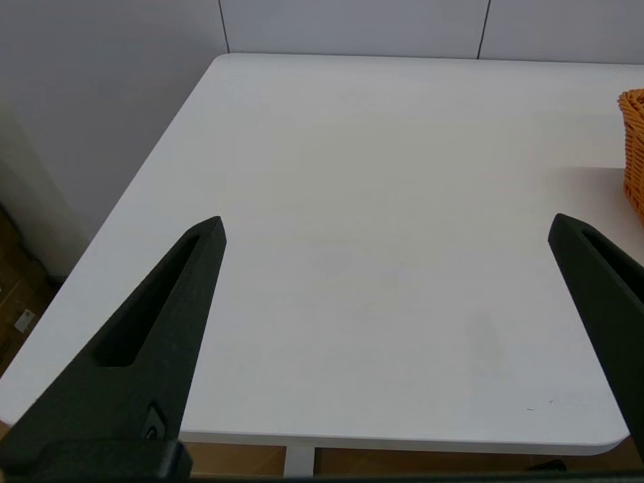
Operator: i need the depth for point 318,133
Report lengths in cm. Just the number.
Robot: 51.7
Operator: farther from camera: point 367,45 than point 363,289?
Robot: Yes.
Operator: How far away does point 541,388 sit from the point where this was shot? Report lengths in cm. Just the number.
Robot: 28.2
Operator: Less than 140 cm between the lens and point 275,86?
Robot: Yes.
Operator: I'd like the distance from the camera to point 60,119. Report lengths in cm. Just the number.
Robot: 77.5
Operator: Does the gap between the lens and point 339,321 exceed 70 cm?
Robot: No.
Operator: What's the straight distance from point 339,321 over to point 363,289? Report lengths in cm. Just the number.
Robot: 3.7
